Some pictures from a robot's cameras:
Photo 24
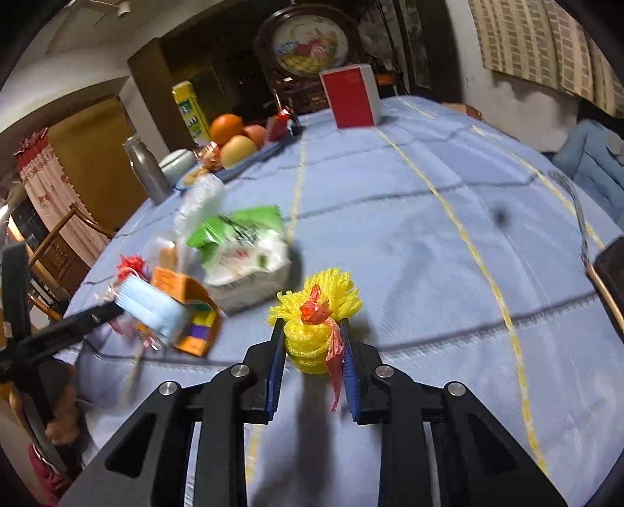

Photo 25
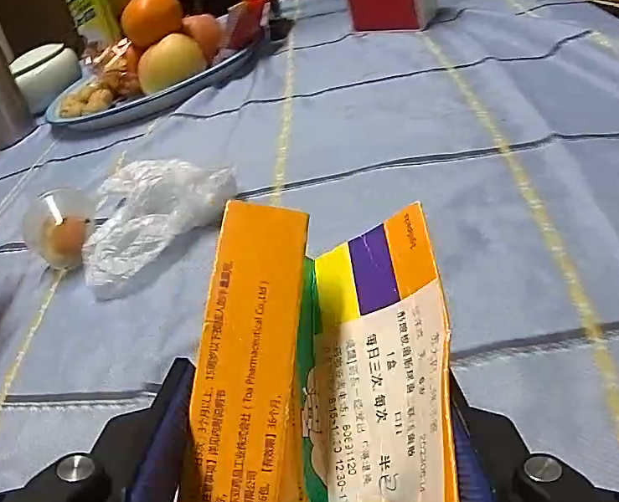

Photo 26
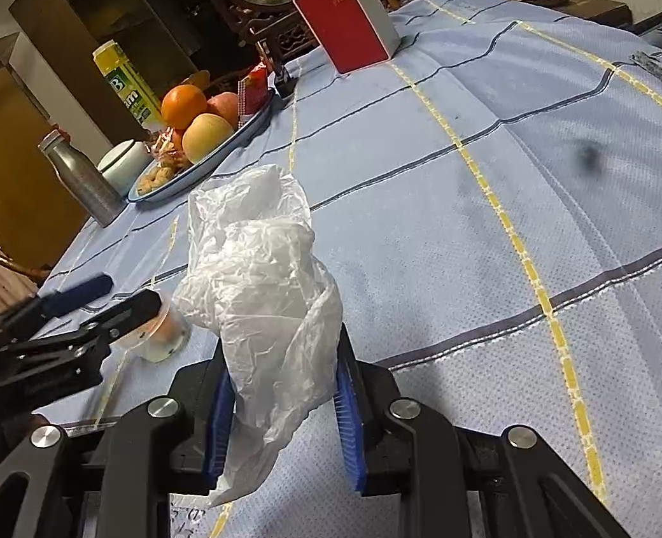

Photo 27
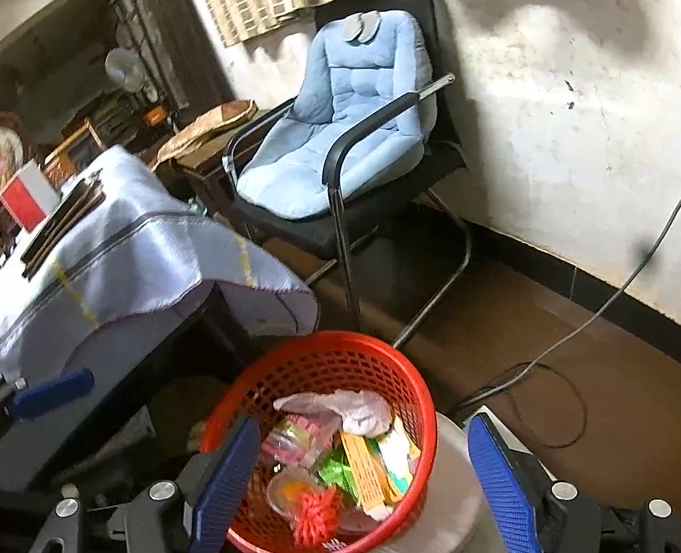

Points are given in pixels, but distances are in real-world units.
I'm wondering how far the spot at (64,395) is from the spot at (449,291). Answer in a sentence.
It's about 103.3 cm.
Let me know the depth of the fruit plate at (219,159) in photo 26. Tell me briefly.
52.5 cm, roughly.
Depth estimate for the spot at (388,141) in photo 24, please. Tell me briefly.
Approximately 35.9 cm.
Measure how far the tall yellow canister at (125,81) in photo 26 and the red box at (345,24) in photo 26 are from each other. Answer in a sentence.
My estimate is 47.5 cm.
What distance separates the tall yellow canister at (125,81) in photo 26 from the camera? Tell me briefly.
Close to 65.3 cm.
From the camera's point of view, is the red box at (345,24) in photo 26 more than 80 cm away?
No.
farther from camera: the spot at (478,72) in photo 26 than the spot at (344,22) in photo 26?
No.
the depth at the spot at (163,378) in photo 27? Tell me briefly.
Roughly 31.9 cm.
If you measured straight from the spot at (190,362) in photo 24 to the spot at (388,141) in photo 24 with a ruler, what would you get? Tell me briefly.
41.8 cm
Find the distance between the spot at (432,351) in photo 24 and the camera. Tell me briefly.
Somewhere near 12.1 cm.
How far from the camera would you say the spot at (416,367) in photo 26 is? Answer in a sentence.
I'd say 17.6 cm.
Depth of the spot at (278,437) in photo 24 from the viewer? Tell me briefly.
About 11.0 cm.
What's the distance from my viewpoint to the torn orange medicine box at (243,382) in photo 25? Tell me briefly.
Estimated at 10.3 cm.
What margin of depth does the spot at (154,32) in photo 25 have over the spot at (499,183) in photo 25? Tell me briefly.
About 24.3 cm further away.
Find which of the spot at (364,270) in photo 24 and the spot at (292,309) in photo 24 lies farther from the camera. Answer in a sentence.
The spot at (364,270) in photo 24 is more distant.
